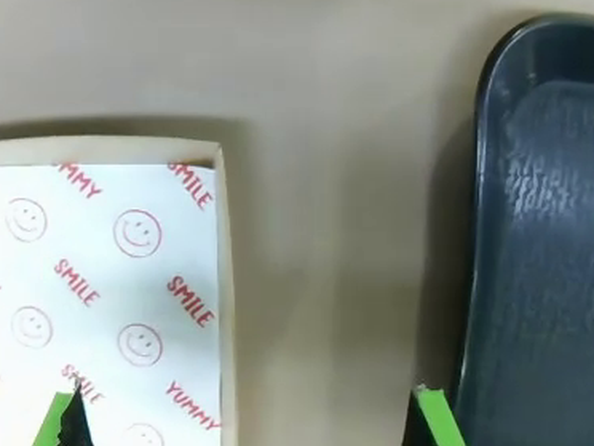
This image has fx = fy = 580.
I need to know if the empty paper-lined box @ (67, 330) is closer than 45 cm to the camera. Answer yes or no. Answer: yes
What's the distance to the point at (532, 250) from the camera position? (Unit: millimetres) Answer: 193 mm from the camera.
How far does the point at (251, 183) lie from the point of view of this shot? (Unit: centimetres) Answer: The depth is 19.7 cm.
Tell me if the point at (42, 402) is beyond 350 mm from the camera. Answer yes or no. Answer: no
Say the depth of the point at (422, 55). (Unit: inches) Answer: 7.3 in, roughly.
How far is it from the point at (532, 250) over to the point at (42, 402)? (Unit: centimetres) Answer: Straight line: 20.0 cm.
